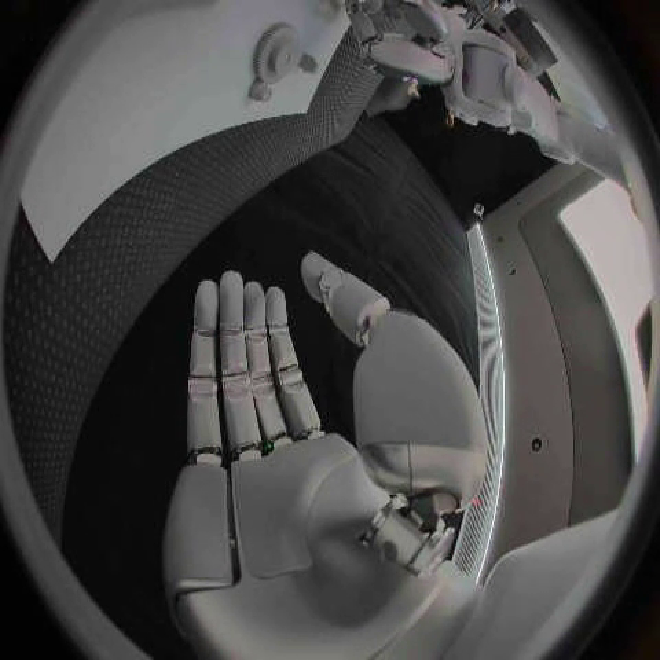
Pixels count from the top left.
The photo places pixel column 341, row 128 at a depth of 46.1cm.
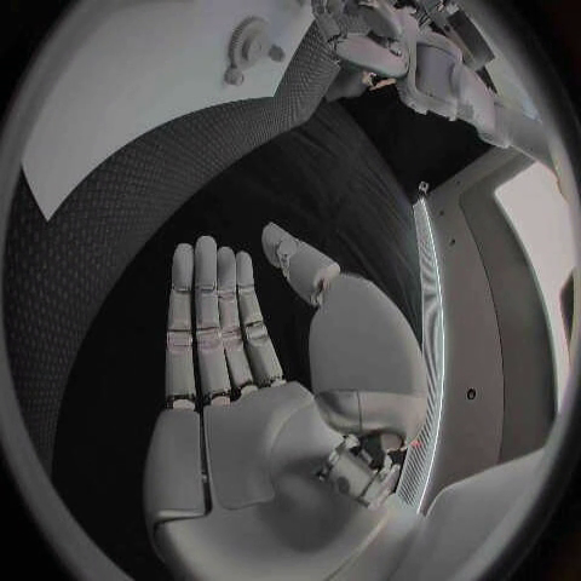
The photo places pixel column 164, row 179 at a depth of 16.7cm.
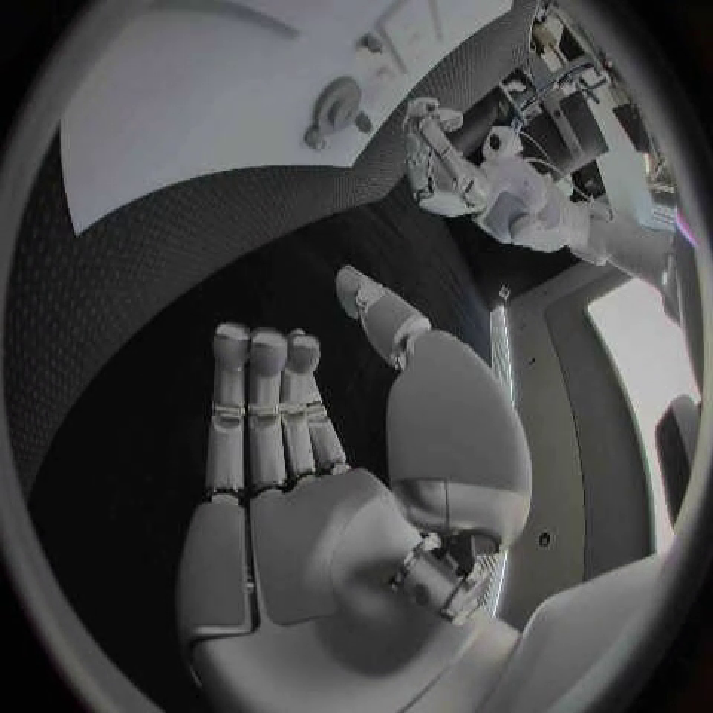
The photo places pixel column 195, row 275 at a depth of 20.7cm.
